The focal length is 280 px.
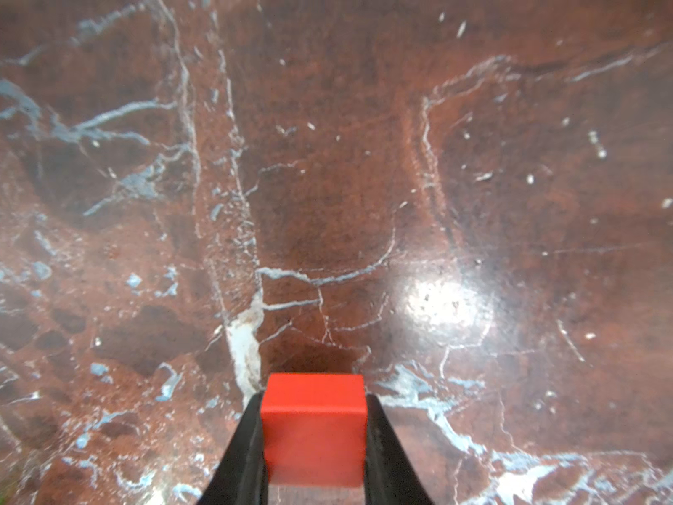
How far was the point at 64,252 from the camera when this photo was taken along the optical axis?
0.085m

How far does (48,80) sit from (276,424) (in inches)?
4.25

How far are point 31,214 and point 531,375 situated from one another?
0.171 m

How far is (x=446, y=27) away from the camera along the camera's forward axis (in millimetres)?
72

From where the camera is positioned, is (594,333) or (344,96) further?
(594,333)

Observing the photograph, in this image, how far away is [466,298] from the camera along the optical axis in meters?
0.093

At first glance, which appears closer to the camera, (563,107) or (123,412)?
(563,107)

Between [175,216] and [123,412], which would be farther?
[123,412]

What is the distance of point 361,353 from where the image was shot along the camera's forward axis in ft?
0.323

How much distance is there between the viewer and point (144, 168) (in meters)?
0.079

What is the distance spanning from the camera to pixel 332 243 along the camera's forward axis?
87 millimetres

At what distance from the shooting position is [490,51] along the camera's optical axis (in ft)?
0.242

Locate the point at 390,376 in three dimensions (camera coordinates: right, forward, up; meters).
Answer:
(0.019, 0.101, -0.041)

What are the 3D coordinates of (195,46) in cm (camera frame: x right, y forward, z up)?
(-3.7, 7.1, 5.0)

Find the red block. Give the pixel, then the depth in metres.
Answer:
(314, 430), 0.080 metres

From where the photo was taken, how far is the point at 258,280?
0.090 metres

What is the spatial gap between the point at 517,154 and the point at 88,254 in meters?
0.132

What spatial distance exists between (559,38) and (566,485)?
14.8 centimetres
